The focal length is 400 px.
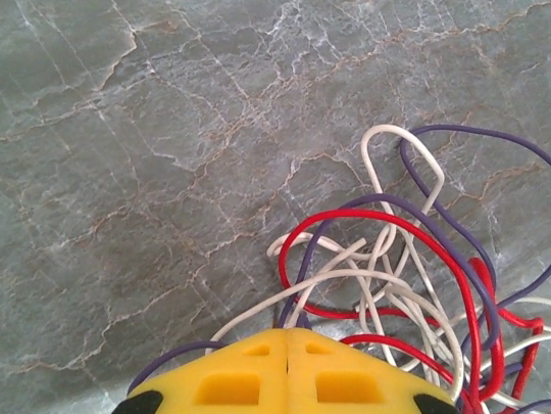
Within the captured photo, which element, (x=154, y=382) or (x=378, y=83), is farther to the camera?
(x=378, y=83)

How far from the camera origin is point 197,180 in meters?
0.12

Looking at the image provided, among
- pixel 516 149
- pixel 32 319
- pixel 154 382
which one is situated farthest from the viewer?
pixel 516 149

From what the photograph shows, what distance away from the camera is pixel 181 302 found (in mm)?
116

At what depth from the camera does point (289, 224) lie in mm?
125

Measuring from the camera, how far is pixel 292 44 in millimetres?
123

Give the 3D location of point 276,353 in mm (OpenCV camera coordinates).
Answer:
(0, 28, 78)

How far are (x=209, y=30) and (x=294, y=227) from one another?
64 millimetres

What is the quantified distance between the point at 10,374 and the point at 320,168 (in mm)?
102

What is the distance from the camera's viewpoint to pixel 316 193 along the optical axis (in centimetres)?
12.7

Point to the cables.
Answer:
(409, 261)

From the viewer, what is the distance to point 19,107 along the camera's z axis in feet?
0.34

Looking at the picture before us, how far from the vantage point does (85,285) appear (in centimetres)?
10.9

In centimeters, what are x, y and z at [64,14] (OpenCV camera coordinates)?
(-5.6, -5.1, 10.5)

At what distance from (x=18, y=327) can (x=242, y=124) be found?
0.266ft

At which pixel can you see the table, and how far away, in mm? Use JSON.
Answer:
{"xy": [113, 107], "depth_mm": 109}

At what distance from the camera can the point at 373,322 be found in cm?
12.8

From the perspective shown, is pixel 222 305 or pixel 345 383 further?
pixel 222 305

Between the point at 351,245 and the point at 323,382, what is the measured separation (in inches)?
2.48
